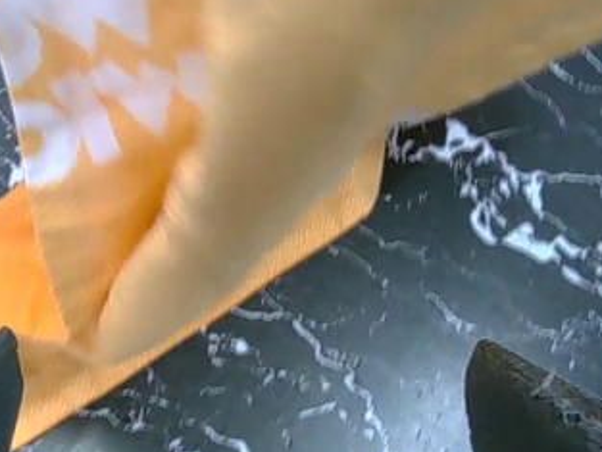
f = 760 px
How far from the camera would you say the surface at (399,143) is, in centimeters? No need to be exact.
41 cm
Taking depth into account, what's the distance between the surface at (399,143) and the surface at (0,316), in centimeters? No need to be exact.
23 cm
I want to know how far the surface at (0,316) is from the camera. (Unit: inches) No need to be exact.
11 in
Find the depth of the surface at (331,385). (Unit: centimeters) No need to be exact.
34 cm
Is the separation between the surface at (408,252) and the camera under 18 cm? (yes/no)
no
